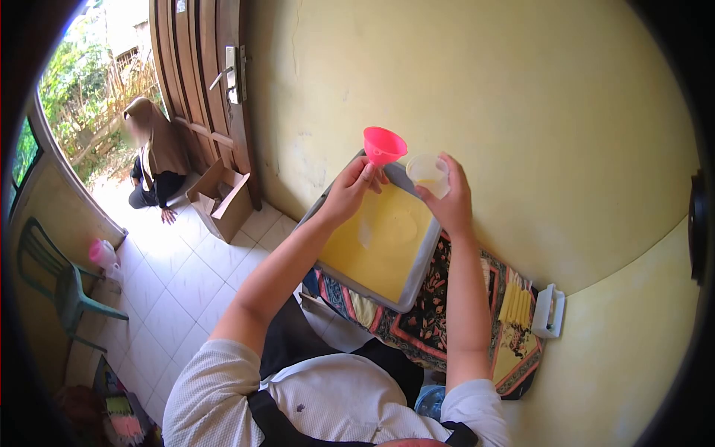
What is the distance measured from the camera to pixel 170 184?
48.78 inches

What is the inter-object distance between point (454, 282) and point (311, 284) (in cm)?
34.3

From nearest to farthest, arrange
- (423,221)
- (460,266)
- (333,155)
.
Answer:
(460,266), (423,221), (333,155)

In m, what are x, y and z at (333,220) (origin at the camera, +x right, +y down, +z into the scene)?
(-0.046, -0.009, 0.416)

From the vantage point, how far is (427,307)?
601 mm

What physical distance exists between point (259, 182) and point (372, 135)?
3.421 ft

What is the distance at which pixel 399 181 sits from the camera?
2.257ft

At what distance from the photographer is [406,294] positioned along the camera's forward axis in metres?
0.508

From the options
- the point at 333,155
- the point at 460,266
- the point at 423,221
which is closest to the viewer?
the point at 460,266

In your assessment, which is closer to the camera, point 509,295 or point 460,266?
point 460,266

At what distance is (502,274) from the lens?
2.365 ft

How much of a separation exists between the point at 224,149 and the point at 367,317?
1.103 metres

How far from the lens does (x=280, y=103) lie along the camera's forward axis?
2.505 feet

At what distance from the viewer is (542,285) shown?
69.5cm

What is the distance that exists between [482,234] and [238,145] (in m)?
1.125

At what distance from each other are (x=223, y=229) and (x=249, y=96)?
67.9 centimetres

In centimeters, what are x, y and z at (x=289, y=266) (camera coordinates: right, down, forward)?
(-12.4, 7.3, 39.5)

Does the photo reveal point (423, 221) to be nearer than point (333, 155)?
Yes

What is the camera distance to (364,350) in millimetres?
886

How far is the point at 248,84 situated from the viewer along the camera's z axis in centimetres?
76.0

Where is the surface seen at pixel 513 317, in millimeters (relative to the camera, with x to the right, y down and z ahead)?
(552, 328, 632)

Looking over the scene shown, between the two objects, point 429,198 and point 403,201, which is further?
point 403,201

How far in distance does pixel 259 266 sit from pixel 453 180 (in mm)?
394
